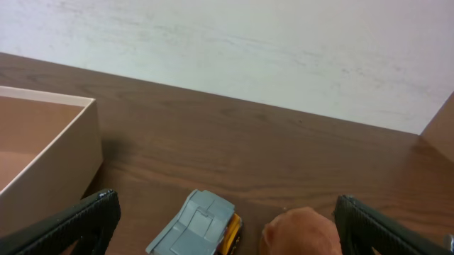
Prompt: Is it true that advancing the gripper 4cm would make its fingertips undershoot the grey-yellow toy car located at 195,227?
Response: yes

Prompt: To reach the grey-yellow toy car located at 195,227, which way would the brown plush located at 301,234 need to slide across the image, right or left?
Response: left

Prompt: If the gripper moves 3.9cm forward, will its fingertips overshoot the brown plush located at 301,234?
Response: no

